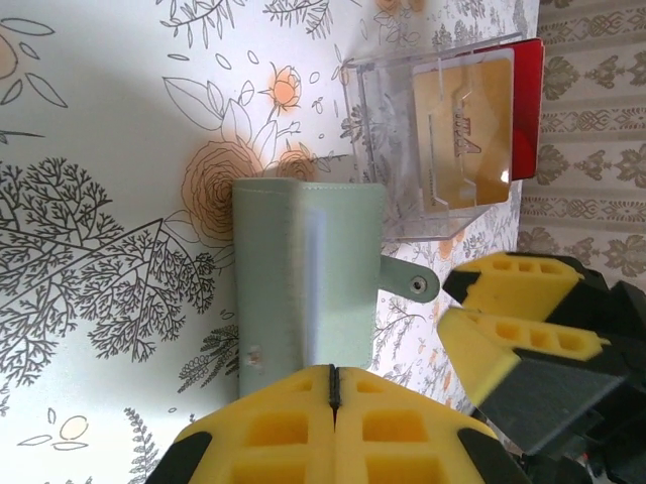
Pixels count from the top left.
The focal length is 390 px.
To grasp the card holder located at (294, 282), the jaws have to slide left.
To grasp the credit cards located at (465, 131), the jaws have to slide right.
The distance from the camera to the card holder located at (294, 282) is six inches.
